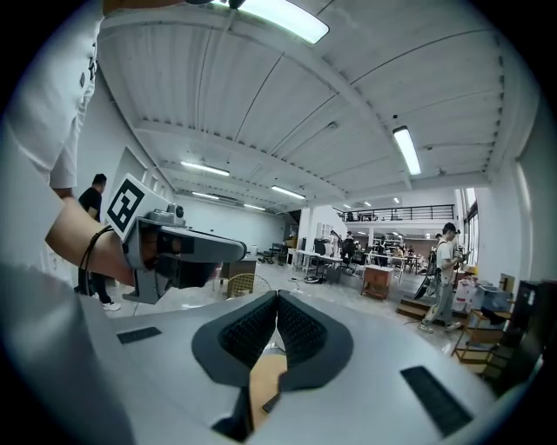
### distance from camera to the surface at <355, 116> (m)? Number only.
1.30

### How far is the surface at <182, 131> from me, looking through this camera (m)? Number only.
1.70

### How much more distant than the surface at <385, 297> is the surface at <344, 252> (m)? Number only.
1.82

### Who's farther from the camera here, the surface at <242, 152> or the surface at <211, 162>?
surface at <211, 162>

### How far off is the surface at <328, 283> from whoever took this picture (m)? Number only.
3.66

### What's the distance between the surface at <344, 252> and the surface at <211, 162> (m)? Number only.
5.00

